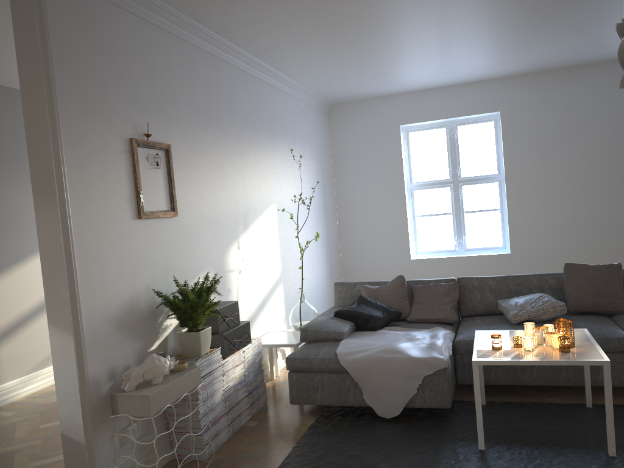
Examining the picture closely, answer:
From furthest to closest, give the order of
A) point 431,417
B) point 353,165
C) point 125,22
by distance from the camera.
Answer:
point 353,165
point 431,417
point 125,22

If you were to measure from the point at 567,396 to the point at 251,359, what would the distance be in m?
2.17

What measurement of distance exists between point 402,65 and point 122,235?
11.8 ft

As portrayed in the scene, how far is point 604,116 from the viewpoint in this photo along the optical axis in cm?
613

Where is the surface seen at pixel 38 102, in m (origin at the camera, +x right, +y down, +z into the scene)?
(-1.30, -0.67, 2.57)

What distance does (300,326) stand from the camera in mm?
4715

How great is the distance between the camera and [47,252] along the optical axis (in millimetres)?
2618

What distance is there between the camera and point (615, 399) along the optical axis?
11.6 feet

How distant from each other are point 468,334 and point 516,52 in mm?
3063

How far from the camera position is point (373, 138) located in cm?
696

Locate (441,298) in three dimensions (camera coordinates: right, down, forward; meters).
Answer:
(1.06, 0.46, 4.44)

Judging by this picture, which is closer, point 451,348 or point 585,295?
point 451,348

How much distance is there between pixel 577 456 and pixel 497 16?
3.21 metres

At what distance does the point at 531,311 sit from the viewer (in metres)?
3.91

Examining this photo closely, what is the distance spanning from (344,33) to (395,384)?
2.72 meters

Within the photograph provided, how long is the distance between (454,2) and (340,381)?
2763 mm

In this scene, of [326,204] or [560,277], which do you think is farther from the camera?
[326,204]

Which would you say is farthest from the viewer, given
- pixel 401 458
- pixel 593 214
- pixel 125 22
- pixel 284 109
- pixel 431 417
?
pixel 593 214

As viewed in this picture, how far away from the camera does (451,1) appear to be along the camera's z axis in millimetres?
3819

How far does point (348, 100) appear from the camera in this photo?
6934 mm

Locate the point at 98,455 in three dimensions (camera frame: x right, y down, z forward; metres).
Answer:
(-1.07, 1.07, 2.71)

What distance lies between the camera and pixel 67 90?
8.81ft
